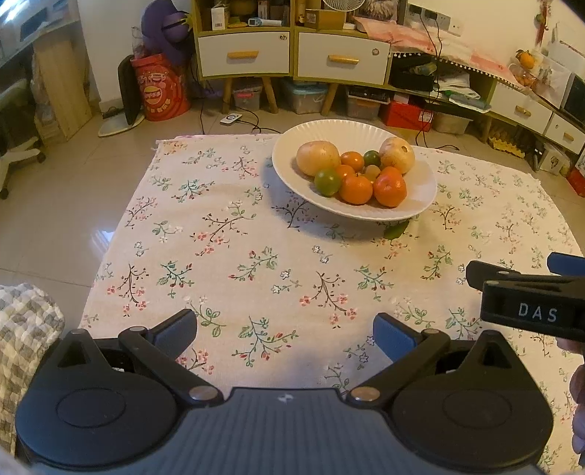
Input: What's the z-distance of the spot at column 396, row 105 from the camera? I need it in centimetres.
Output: 103.8 cm
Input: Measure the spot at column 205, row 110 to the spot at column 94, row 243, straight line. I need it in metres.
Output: 0.797 m
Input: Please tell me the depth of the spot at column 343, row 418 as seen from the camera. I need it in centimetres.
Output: 5.1 cm
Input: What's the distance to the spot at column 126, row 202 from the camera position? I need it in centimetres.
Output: 80.5 cm
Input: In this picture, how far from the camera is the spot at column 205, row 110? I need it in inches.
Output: 45.5 in
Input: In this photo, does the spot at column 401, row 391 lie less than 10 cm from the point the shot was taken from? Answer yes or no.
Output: Yes
